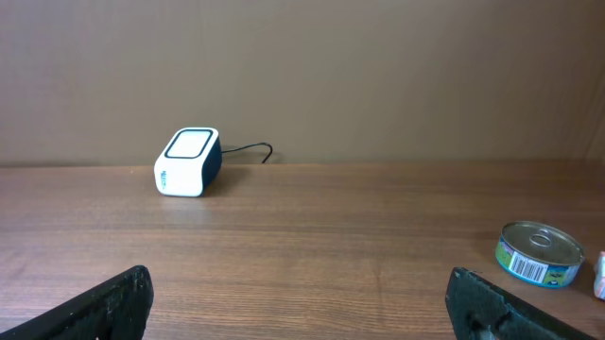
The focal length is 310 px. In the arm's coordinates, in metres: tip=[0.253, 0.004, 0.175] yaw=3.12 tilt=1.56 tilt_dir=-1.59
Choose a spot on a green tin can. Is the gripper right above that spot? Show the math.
Green tin can: at (539, 254)
Where the gripper would land: below the picture
Offset right in the picture ~ 0.251 m
Offset up in the picture ~ 0.187 m
Picture right, in the arm's axes = (cos(yaw), sin(yaw)) = (cos(3.12), sin(3.12)) = (-1.000, 0.022)
Picture up, in the arm's axes = (-sin(yaw), cos(yaw)) = (-0.022, -1.000)
Move = offset right * picture right + offset up * picture up = 0.251 * (-1.000, 0.022) + 0.187 * (-0.022, -1.000) = (-0.255, -0.181) m
Target = tip + move = (0.253, 0.004) + (-0.255, -0.181) = (-0.002, -0.177) m
Distance to move = sqrt((-0.255)**2 + (-0.181)**2) = 0.313 m
Lined up (within 0.02 m)? 0.313 >= 0.02, so no
